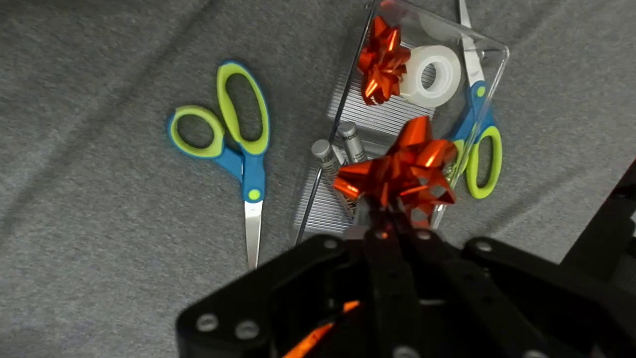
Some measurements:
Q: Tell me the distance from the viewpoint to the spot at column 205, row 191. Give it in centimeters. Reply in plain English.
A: 32.8 centimetres.
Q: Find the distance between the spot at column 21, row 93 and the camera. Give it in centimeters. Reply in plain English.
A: Estimated at 26.4 centimetres.
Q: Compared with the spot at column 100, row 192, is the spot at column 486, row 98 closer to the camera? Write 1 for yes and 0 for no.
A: 0
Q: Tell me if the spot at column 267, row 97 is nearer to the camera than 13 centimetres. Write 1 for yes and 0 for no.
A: 0
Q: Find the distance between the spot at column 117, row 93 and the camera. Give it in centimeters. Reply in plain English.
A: About 28.1 centimetres from the camera.
